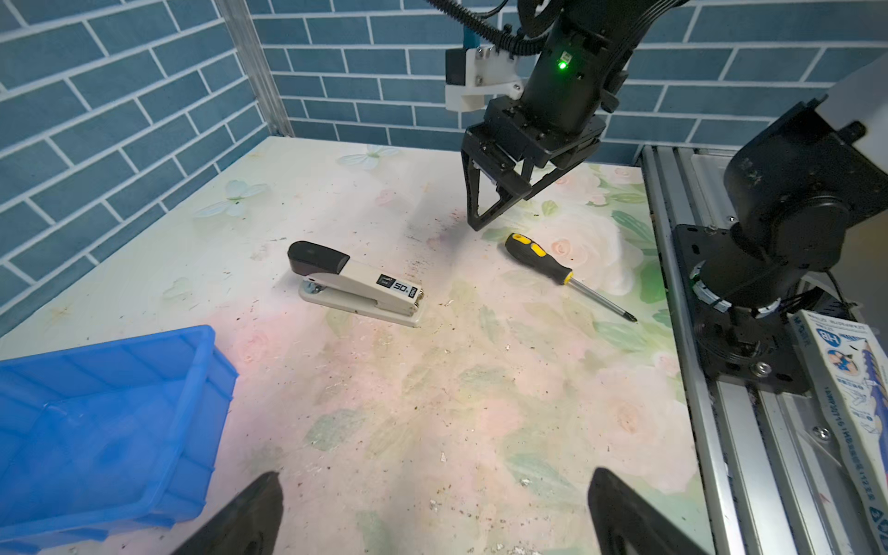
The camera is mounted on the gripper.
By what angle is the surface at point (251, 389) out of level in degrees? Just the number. 0
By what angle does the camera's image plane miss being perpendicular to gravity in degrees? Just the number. 44
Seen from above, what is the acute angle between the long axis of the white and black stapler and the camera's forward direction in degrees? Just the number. 70
